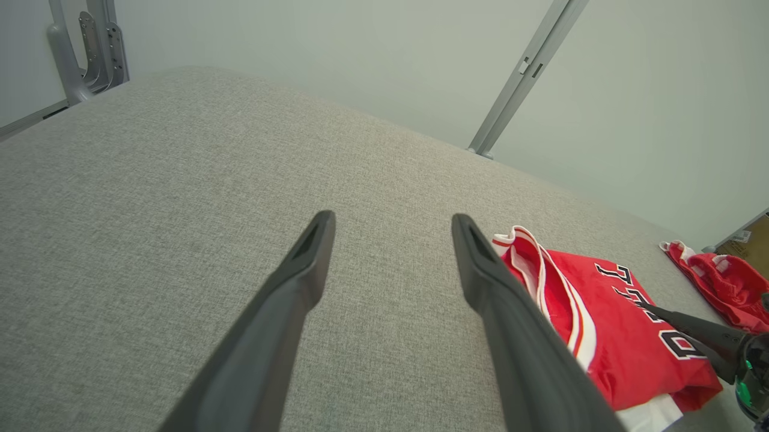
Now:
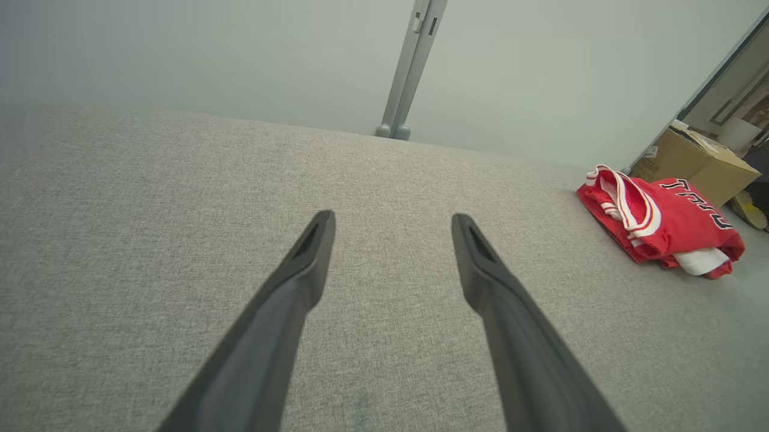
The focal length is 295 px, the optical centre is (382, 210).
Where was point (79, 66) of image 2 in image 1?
[250, 52]
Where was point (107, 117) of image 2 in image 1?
[286, 91]
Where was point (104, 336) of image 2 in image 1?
[295, 222]
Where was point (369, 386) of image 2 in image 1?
[459, 311]
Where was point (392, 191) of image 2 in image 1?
[486, 193]
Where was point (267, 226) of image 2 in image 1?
[394, 189]
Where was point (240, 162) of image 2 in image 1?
[375, 143]
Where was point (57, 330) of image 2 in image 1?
[267, 210]
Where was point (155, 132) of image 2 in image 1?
[318, 108]
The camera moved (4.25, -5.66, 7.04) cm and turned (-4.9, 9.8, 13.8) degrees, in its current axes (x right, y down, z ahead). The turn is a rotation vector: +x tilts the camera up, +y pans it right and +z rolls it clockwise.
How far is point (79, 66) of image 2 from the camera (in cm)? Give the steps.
Same point in image 1: (250, 52)
Lens distortion: too large to triangulate
Estimated depth ≈ 44.7 cm
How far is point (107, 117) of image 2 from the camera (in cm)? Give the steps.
Same point in image 1: (286, 91)
Lens distortion: too large to triangulate
Estimated depth ≈ 28.1 cm
